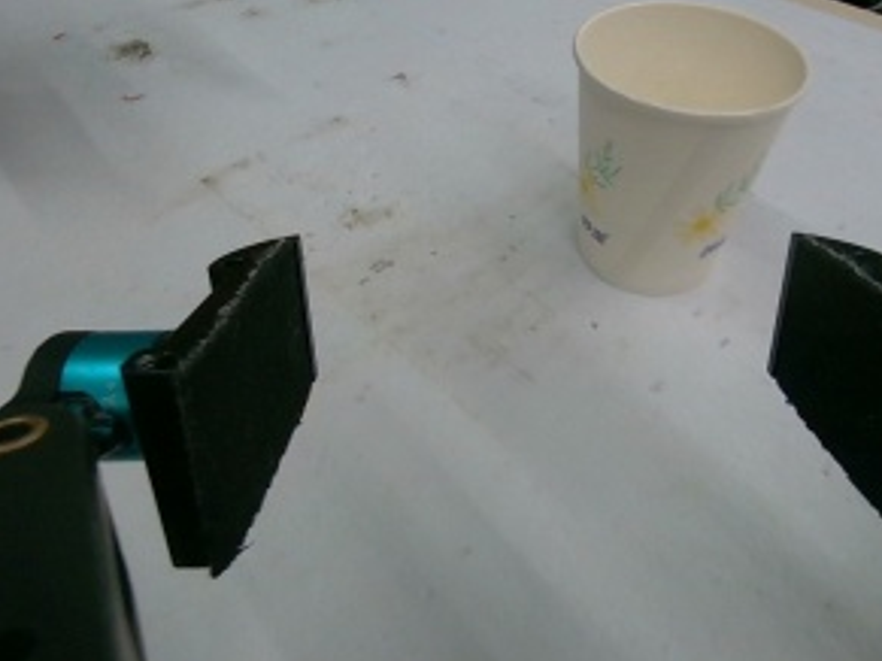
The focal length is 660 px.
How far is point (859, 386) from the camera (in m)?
0.087
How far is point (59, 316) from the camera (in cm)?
23.3
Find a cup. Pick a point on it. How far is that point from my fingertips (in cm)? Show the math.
Where the fingertips would meet: at (542, 349), depth ≈ 11.2 cm
Cup: at (686, 147), depth ≈ 18.6 cm
Forward = object depth − fingertip depth = 18.6 − 11.2 = 7.4 cm
Right of the fingertips ≈ 4.7 cm
Down from the fingertips ≈ -5.3 cm
Distance = √(forward² + right² + down²) = √(7.4² + 4.7² + (-5.3)²) = 10.2 cm
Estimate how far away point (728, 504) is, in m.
0.187
